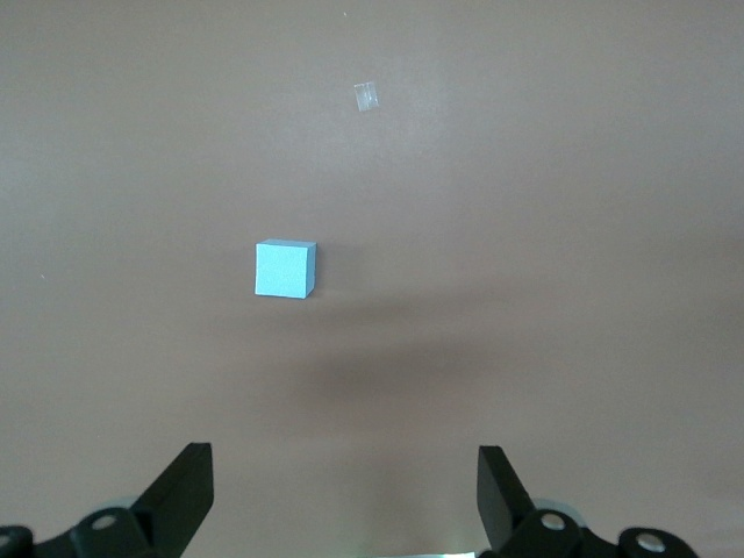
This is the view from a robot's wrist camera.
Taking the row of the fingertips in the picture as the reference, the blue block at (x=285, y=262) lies above it.
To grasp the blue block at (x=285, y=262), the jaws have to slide left.
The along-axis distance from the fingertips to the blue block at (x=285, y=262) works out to 357 mm.
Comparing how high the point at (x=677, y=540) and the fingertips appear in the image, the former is lower.
